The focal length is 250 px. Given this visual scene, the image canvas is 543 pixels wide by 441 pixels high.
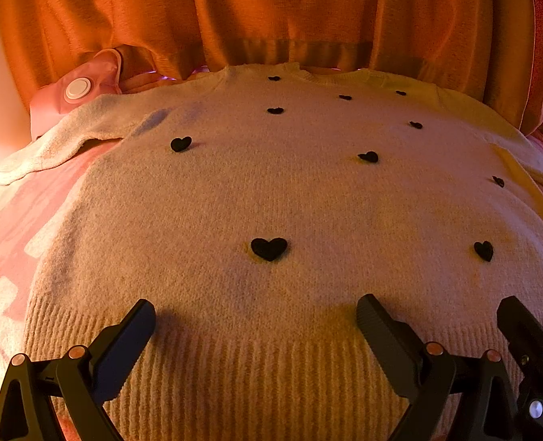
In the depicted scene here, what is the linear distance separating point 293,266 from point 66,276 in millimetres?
156

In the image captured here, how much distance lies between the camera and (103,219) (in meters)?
0.162

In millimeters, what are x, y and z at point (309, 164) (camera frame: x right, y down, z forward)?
(31, -46, 201)

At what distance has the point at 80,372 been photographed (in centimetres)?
4.9

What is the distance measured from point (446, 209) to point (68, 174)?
380mm

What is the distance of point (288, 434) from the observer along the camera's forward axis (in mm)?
76

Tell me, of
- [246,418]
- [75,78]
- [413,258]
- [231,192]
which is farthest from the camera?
[75,78]

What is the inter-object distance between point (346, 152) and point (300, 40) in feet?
0.947

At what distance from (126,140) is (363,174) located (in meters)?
0.259

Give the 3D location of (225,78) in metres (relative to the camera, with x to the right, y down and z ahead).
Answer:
(-0.073, -0.240, 0.363)

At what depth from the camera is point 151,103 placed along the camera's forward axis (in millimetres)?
328

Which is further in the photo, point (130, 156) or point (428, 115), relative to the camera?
point (428, 115)

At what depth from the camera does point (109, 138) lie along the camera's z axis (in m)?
0.255

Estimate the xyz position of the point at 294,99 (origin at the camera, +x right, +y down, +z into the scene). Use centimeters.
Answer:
(3.3, -16.5, 30.9)

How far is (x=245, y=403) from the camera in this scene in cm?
8.6

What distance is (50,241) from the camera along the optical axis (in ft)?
0.470

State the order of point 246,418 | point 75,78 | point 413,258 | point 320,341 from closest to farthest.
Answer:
1. point 246,418
2. point 320,341
3. point 413,258
4. point 75,78

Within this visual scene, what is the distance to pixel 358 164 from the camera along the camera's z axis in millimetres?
202

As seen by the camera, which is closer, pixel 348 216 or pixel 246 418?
pixel 246 418

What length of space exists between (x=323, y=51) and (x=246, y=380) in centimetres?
47.8

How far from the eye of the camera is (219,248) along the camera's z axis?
0.144m

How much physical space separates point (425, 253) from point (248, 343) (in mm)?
120

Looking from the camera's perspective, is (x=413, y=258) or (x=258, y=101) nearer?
(x=413, y=258)
